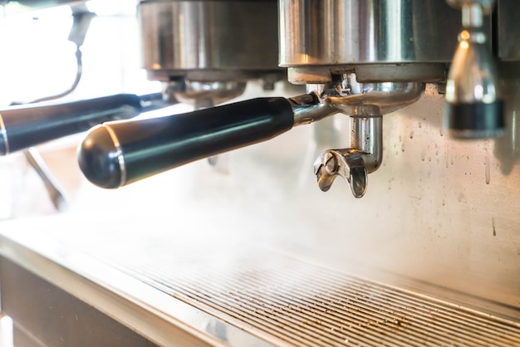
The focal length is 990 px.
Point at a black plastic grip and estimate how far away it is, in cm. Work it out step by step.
Pixel: (178, 139)
Edges: (80, 163), (292, 113)
Apparent span = sqrt((292 - 80)^2 + (163 - 113)^2) = 218 px
Actual span: about 11.0 cm
Depth = focal length * actual span / apparent span = 990 * 11.0 / 218 = 50.0 cm
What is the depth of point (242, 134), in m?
0.52
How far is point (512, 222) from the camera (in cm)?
61.0
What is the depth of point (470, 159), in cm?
63.0
